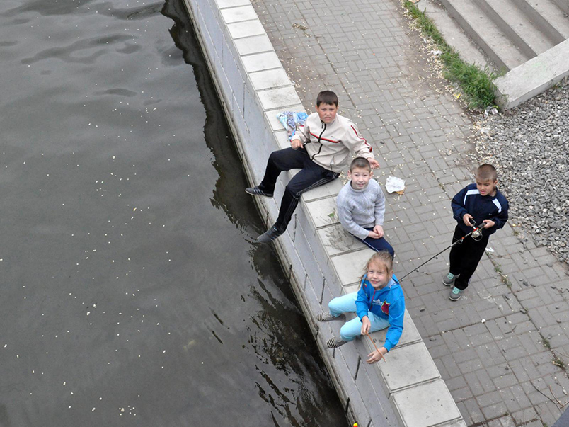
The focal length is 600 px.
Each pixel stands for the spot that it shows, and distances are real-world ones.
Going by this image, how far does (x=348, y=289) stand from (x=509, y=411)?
80.3 inches

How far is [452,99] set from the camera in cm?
902

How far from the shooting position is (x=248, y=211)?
318 inches

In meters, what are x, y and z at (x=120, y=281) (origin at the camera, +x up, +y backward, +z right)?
(-0.80, -7.11, -1.94)

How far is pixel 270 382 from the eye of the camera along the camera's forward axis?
6.38 m

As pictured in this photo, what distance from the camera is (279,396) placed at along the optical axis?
20.6 ft

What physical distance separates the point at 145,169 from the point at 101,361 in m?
2.98

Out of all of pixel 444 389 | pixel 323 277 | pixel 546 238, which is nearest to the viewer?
pixel 444 389

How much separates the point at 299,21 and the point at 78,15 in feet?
13.4

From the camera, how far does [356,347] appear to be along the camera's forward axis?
541 cm

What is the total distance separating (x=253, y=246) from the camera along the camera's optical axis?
25.1 ft

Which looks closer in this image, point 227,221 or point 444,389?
point 444,389

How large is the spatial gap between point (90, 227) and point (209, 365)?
98.0 inches

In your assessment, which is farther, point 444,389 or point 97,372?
point 97,372

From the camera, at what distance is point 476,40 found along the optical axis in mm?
9786

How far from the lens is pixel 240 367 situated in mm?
6465

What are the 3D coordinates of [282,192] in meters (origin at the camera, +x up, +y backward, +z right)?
(0.24, -6.95, -0.02)

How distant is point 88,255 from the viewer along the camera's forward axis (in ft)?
24.1

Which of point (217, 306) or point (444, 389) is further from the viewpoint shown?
point (217, 306)

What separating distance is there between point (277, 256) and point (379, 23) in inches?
193

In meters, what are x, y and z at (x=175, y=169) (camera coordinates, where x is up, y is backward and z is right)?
(0.62, -8.49, -1.54)

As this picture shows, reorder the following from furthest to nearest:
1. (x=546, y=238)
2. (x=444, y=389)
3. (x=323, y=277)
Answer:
(x=546, y=238)
(x=323, y=277)
(x=444, y=389)

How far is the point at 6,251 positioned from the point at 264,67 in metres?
3.85
